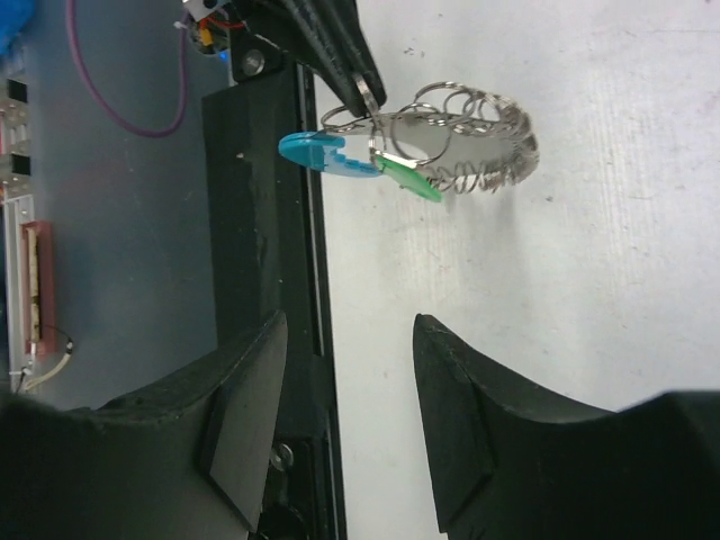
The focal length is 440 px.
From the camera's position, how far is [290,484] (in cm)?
47.5

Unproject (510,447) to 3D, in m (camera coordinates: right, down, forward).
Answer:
(0.020, 0.024, 0.059)

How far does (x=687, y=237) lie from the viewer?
33.6 cm

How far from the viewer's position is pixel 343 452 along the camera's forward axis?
46.2 cm

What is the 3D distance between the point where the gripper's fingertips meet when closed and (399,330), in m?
0.293

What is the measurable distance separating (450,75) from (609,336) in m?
0.271

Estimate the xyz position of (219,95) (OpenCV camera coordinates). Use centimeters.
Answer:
(-16.7, -21.0, 53.4)

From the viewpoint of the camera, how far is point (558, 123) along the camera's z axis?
0.376 m

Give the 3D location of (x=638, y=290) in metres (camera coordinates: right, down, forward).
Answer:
(0.224, 0.018, 0.350)

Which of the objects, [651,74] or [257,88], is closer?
[651,74]

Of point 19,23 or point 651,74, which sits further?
point 19,23

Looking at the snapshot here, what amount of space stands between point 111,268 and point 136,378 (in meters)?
0.159

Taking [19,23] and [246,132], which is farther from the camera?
[19,23]

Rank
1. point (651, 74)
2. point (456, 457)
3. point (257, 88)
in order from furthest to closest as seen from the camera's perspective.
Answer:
point (257, 88), point (651, 74), point (456, 457)

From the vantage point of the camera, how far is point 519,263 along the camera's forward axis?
389mm

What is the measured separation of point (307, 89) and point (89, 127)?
14.88 inches

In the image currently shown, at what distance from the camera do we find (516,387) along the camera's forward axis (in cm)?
8.4

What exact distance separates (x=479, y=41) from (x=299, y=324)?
333 millimetres

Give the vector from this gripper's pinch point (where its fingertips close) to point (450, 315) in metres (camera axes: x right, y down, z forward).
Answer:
(0.090, 0.025, 0.265)

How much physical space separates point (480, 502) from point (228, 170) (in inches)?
20.12

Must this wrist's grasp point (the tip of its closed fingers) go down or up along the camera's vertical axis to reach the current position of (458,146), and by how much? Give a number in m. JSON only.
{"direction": "up", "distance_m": 0.062}

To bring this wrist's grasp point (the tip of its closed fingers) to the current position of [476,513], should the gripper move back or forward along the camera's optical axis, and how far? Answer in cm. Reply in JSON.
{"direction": "back", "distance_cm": 7.2}

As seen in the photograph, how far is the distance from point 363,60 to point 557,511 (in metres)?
0.139

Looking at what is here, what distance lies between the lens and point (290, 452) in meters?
0.476

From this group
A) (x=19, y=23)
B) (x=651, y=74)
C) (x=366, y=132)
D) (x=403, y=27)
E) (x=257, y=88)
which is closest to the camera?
(x=366, y=132)

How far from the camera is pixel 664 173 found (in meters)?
0.343

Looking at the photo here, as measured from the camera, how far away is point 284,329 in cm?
15.2
